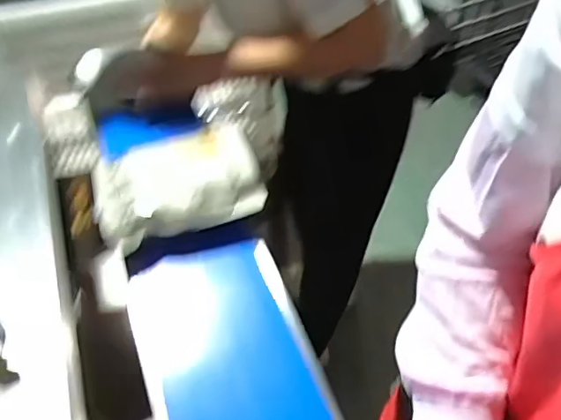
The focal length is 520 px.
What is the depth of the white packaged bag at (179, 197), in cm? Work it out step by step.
Opposite edges: (96, 213), (256, 160)
Actual size ≈ 19.7 cm
Size in pixels = sqrt((256 - 96)^2 + (213 - 160)^2) = 169 px
Distance = focal length * actual size / size in pixels = 520 * 19.7 / 169 = 60.6 cm
